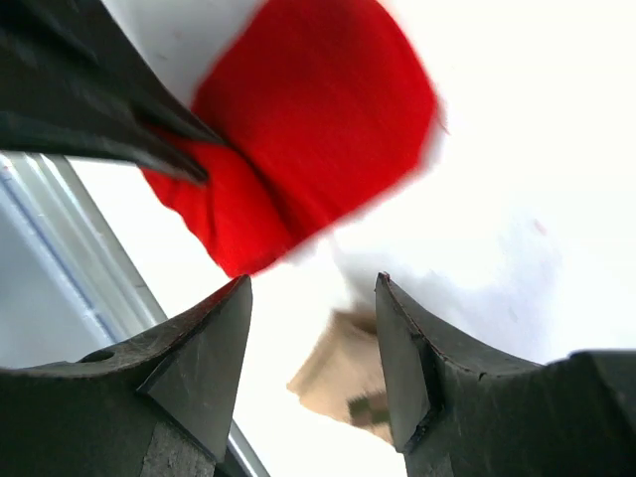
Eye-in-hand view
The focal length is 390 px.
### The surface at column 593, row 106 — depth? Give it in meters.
0.114 m

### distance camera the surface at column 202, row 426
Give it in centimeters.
9.3 cm

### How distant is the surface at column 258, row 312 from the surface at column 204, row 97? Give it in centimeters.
12.0 cm

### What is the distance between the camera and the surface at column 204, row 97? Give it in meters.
0.162 m

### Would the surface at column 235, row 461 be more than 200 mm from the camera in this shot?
Yes

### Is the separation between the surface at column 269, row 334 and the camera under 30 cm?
Yes

